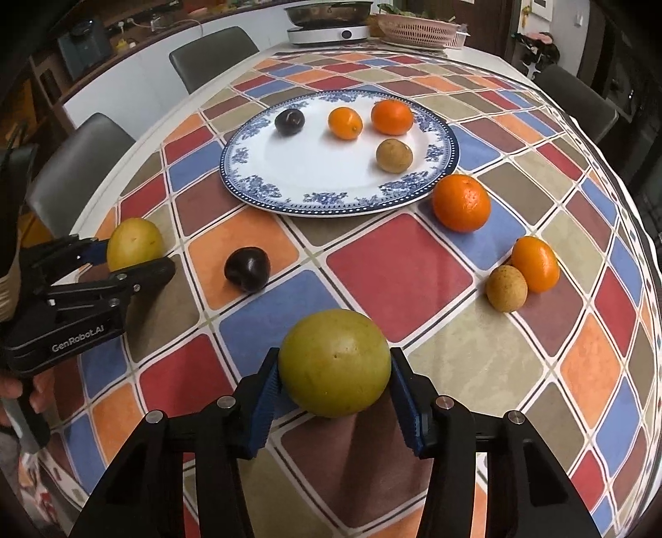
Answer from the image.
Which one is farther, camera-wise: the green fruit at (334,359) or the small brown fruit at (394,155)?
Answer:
the small brown fruit
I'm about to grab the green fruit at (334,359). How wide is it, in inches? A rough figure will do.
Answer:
About 2 inches.
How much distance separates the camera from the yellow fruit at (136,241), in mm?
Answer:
Somewhere near 131 millimetres.
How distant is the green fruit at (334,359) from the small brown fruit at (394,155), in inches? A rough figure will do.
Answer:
The distance is about 6 inches.
